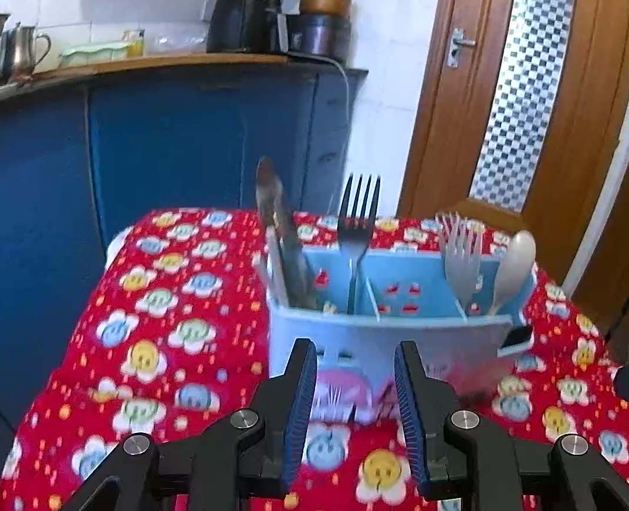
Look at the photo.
From the lens, the white spoon located at (x=514, y=259) is about 9.3 inches away.
Straight-line distance, the fork located at (x=358, y=218) to the red smiley tablecloth located at (x=162, y=324): 8.1 inches.
Looking through the camera, the fork located at (x=358, y=218) is about 8.9 inches away.
The wooden door located at (x=531, y=60) and the light blue utensil caddy located at (x=391, y=324) sit about 58.6 inches from each other.
The depth of the wooden door located at (x=531, y=60) is 43.8 inches.
The red smiley tablecloth located at (x=162, y=324) appears at a camera distance of 12.1 inches.
The actual distance between the knife located at (x=285, y=236) and pixel (x=520, y=138) is close to 57.1 inches.
The distance between the lens and pixel (x=145, y=68) is 23.1 inches.
